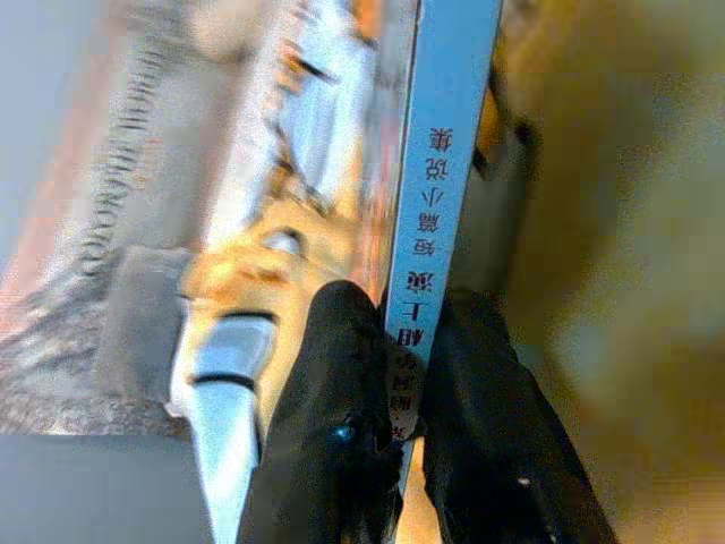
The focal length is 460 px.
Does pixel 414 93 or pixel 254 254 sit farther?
pixel 254 254

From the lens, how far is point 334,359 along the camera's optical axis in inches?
2.70

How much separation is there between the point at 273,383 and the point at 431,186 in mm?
209

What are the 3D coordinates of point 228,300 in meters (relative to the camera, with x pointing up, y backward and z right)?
(-0.021, -0.308, -0.088)

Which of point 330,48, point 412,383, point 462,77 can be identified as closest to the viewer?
point 462,77

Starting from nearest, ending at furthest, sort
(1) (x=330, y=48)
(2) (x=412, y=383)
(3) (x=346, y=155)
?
1. (2) (x=412, y=383)
2. (3) (x=346, y=155)
3. (1) (x=330, y=48)

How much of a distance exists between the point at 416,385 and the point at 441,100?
48 mm

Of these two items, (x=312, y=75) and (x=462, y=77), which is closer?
(x=462, y=77)

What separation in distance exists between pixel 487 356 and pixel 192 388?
25.8cm

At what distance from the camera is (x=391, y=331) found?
0.077 meters

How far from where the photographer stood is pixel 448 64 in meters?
0.061

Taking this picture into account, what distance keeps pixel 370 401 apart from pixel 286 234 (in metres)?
0.245

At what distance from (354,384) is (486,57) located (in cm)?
4.8

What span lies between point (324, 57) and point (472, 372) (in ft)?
1.366

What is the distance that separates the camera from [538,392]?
0.068 m

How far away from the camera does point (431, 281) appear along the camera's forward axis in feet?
0.238

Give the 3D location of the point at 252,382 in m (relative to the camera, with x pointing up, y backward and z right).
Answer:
(-0.066, -0.268, -0.063)

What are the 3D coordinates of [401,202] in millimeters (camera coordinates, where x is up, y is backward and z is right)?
(10, -67, 6)

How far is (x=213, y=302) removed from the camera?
1.062ft

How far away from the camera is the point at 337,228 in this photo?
11.49 inches

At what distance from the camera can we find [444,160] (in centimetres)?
6.5

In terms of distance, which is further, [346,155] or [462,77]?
[346,155]

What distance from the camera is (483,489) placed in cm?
6.2
